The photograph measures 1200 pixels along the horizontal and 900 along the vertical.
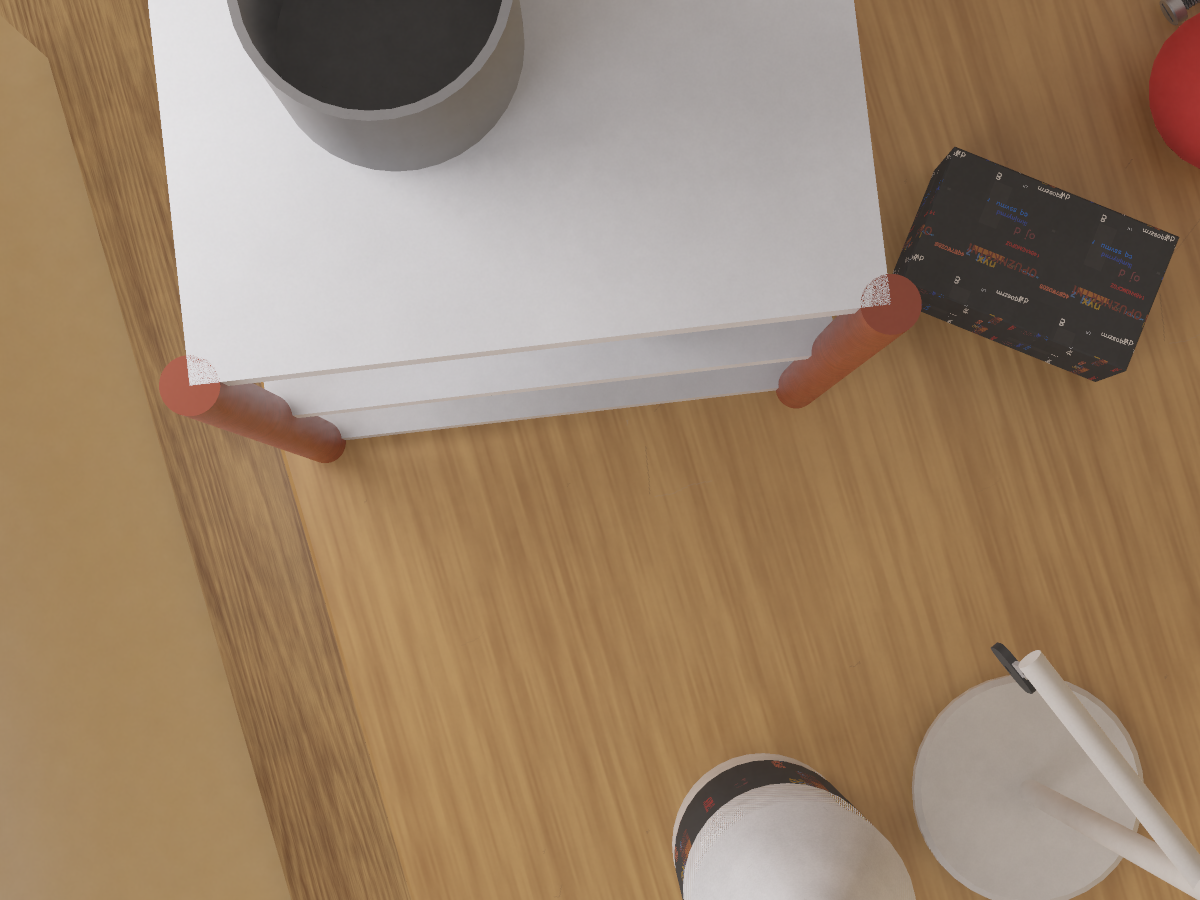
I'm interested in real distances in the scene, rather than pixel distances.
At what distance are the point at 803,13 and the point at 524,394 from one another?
39.3 cm

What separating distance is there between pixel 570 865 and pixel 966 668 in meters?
0.21

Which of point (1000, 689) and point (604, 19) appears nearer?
point (604, 19)

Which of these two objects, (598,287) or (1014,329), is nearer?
(598,287)

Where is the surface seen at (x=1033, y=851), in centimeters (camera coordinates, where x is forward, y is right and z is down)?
(114.0, 20.7, 19.2)

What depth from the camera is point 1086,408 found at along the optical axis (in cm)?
116.4

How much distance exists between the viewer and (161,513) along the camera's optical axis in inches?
77.19

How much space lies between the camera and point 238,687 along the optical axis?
2040mm

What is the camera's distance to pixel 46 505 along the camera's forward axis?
1.55m

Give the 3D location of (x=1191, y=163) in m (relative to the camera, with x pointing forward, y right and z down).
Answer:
(1.136, 0.282, -0.136)

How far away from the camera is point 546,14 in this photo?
2.580 ft

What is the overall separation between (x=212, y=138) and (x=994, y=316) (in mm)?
440

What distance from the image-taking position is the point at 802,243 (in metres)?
0.78

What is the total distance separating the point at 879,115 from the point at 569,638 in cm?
29.8

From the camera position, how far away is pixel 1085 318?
1.09 m

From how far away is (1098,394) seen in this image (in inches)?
45.84

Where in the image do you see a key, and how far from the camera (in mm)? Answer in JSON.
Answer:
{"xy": [1012, 667], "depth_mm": 843}

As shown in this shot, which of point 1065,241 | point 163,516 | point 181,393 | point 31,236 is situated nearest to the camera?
point 181,393
